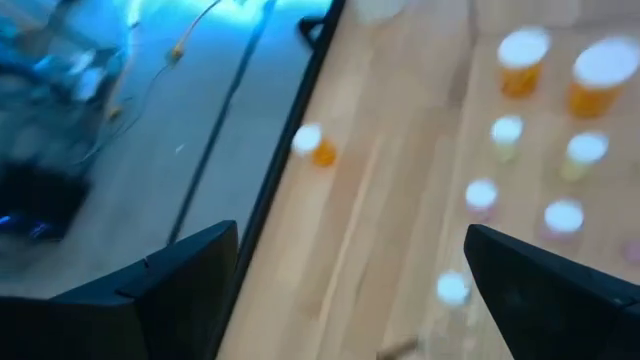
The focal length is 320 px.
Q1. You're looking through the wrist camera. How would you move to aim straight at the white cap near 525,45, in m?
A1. right by 0.198 metres, up by 0.076 metres

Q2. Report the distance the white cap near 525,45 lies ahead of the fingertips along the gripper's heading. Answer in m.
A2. roughly 0.264 metres

